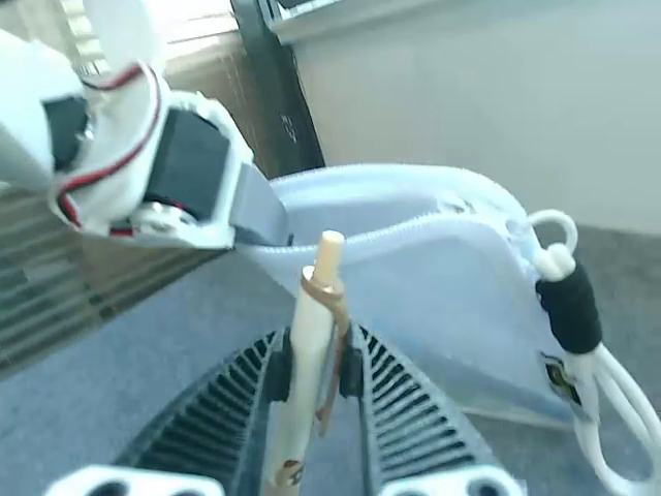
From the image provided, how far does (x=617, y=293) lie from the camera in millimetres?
367

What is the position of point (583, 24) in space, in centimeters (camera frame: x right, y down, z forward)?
(19.9, -18.7, 38.8)

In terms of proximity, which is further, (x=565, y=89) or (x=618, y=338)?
(x=565, y=89)

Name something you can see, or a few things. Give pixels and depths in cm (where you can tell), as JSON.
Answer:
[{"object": "pen", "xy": [308, 342], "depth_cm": 11.7}, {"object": "pouch", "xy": [444, 284]}]

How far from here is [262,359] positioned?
0.111 m

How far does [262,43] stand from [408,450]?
2.204 feet

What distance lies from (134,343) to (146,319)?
4.6 cm

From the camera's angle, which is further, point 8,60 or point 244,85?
point 244,85

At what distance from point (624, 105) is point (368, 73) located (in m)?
0.298

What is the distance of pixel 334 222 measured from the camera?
211 mm

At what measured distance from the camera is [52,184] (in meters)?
0.138

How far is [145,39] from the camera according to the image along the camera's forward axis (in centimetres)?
15.8

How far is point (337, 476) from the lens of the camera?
0.966 feet

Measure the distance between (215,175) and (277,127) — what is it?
595mm

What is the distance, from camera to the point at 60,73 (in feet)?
0.439

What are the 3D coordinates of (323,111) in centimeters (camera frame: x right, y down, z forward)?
(-2.9, -20.2, 68.6)

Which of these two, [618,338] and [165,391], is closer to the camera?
[618,338]

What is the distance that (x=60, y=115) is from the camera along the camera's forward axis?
13.4cm
